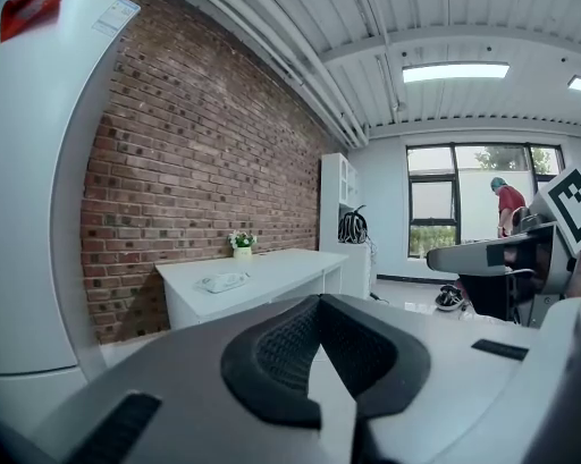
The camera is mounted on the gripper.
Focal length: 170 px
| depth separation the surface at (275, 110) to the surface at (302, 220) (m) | 0.5 |
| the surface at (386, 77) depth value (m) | 1.5 |
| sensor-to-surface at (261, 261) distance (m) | 1.1 |
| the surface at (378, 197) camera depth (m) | 2.8 |
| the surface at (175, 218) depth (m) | 0.9 |
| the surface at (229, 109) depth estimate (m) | 1.1 |
